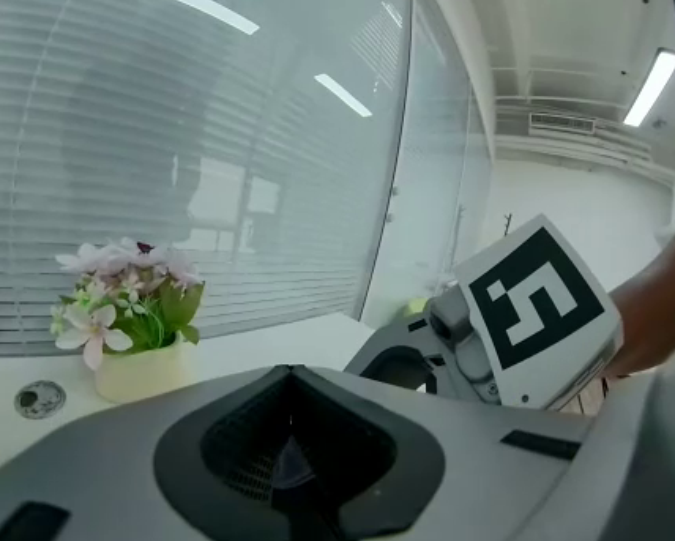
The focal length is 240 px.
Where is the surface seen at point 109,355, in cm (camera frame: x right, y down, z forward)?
(-24.2, 10.2, 18.3)

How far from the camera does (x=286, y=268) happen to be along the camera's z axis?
53.0cm

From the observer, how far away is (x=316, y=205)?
0.544m

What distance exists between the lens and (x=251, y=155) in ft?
1.253

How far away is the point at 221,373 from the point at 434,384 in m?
0.315

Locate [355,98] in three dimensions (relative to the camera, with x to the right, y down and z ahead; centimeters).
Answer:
(6.4, -44.7, 54.2)

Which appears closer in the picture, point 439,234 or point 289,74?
point 289,74

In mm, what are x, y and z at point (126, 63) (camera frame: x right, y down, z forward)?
(-277, -287, 176)

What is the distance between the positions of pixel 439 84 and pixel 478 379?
4.365 ft

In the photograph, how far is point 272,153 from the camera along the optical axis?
414mm

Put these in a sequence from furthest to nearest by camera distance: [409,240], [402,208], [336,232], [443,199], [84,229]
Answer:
1. [443,199]
2. [409,240]
3. [402,208]
4. [336,232]
5. [84,229]

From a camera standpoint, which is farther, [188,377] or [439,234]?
[439,234]

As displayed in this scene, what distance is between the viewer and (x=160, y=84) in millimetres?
224

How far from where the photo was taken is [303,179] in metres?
0.493

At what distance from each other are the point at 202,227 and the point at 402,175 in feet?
2.330

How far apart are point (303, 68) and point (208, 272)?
46.6 cm

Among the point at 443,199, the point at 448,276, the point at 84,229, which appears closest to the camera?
the point at 84,229

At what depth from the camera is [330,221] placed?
59.8 cm

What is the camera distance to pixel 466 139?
1483 millimetres

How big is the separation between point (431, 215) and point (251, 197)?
1.001m

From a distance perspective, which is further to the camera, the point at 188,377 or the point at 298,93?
the point at 298,93

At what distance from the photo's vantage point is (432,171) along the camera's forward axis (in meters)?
1.063

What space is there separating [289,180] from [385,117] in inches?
17.03
